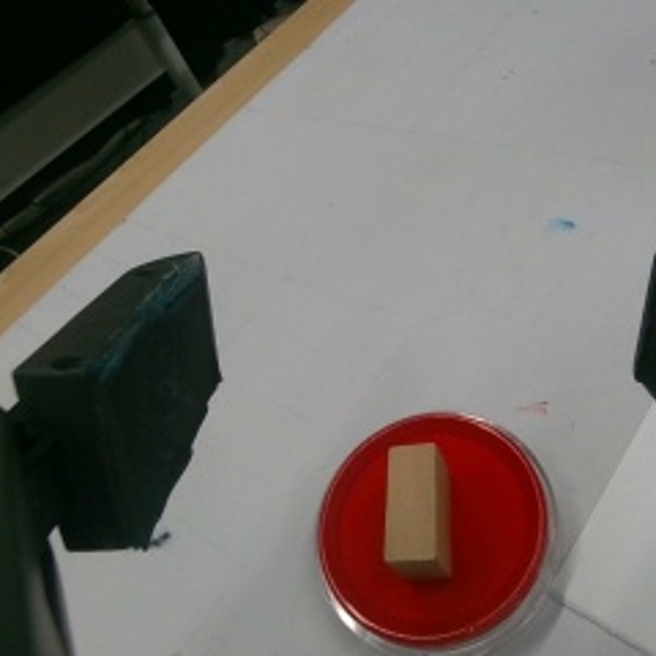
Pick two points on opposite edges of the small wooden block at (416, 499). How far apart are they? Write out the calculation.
Real span ≈ 3.8 cm
Edge pixels: (416, 444), (416, 578)
Span in the image = 578 - 444 = 134 px
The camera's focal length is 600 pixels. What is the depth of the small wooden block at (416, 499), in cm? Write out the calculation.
Distance = focal length · real span / span in the image = 600 · 3.8 / 134 = 17.0 cm
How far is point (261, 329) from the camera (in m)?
0.286
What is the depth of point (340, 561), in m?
0.191
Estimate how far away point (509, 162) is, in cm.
30.7
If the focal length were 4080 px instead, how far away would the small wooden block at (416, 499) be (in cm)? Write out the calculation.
Distance = focal length · real span / span in the image = 4080 · 3.8 / 134 = 115.7 cm
